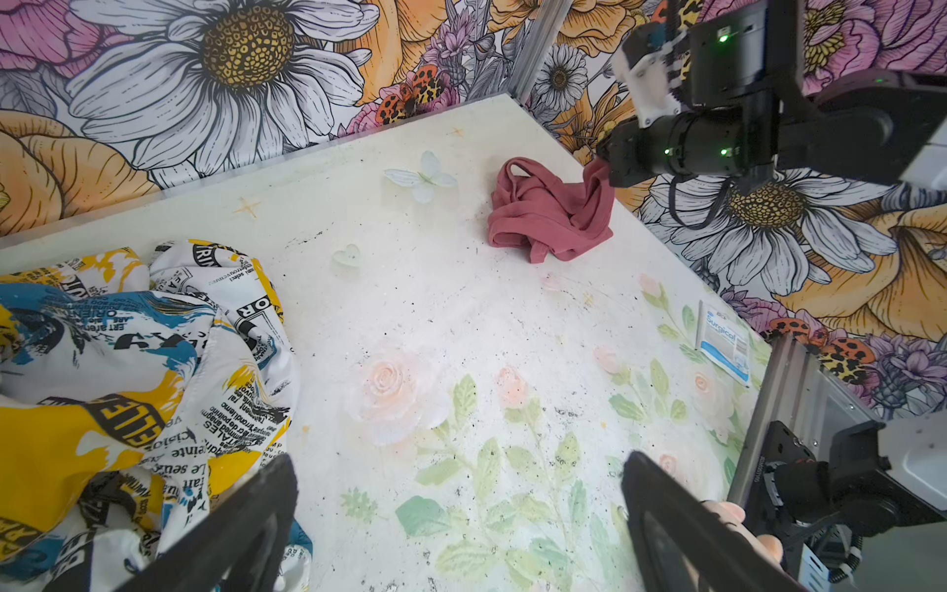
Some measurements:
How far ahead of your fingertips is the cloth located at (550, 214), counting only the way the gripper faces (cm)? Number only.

42.0

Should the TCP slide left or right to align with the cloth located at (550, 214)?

right

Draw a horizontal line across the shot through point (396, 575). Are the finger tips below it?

no

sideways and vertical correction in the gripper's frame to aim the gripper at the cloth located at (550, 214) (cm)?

right 13.4, down 4.4

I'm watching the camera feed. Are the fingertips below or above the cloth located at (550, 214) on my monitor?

below

